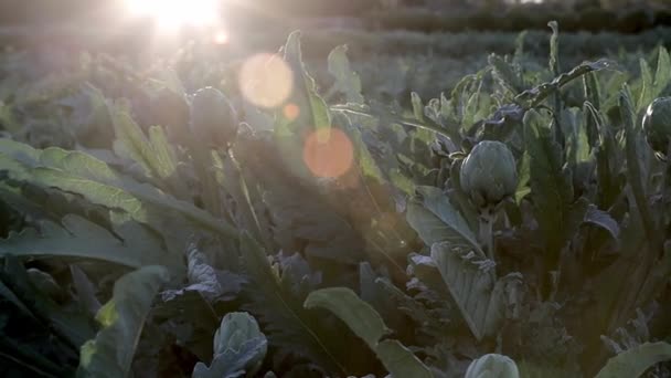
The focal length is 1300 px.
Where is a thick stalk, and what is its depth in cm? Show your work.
Position in the image: (488, 231)
Endpoints: (486, 208), (491, 260)
Apparent size = sqrt((491 - 486)^2 + (260 - 208)^2) = 52 px
Real size ≈ 7.7 cm
Distance from the camera = focal length * real size / apparent size = 1300 * 7.7 / 52 = 192.5 cm
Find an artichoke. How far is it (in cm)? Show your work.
Position in the image: (489, 174)
Endpoints: (482, 208), (494, 140)
Apparent size = sqrt((494 - 482)^2 + (208 - 140)^2) = 69 px
Real size ≈ 9.8 cm
Distance from the camera = focal length * real size / apparent size = 1300 * 9.8 / 69 = 184.6 cm
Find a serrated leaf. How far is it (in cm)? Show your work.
Position in the image: (547, 185)
Endpoints: (536, 112), (555, 266)
Apparent size = sqrt((555 - 536)^2 + (266 - 112)^2) = 155 px
Real size ≈ 23.5 cm
Distance from the camera = focal length * real size / apparent size = 1300 * 23.5 / 155 = 197.1 cm
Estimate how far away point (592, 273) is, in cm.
204.8
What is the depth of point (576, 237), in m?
2.048
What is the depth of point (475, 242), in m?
1.908
